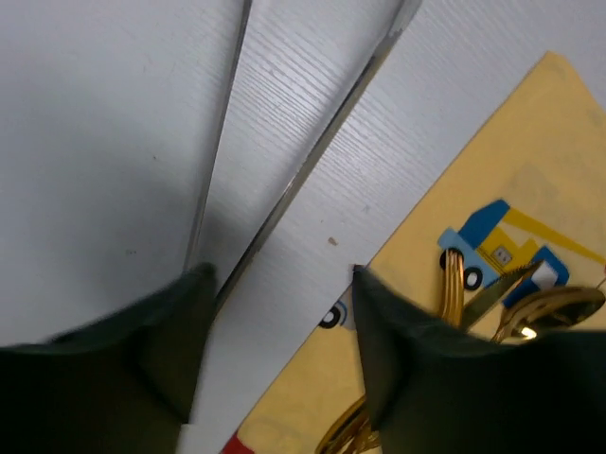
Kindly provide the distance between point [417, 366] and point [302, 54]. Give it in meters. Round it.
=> Approx. 0.19 meters.
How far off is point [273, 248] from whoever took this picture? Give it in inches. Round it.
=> Approx. 9 inches.
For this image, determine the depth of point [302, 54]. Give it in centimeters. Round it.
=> Approx. 21 centimeters.
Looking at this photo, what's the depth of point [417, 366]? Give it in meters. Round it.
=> Approx. 0.07 meters.
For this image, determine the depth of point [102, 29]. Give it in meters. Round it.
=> Approx. 0.19 meters.
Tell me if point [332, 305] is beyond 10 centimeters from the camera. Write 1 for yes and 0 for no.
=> 1
